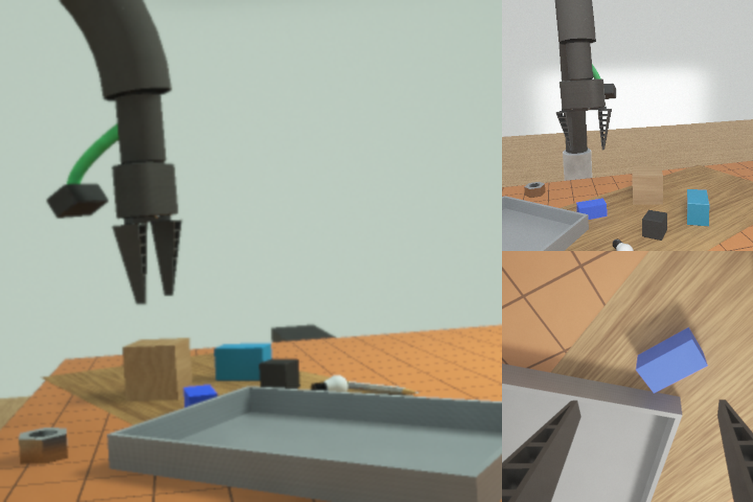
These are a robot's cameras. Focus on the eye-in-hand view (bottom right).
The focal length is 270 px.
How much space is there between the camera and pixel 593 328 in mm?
230

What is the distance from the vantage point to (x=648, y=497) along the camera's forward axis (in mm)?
303

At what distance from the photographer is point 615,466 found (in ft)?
1.03

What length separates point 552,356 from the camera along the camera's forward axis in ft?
0.81

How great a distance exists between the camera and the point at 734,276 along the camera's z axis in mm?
193

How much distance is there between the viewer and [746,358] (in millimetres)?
230

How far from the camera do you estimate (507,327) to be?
0.24 metres

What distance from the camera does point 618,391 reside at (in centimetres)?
25.0

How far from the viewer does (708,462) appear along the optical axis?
306 mm
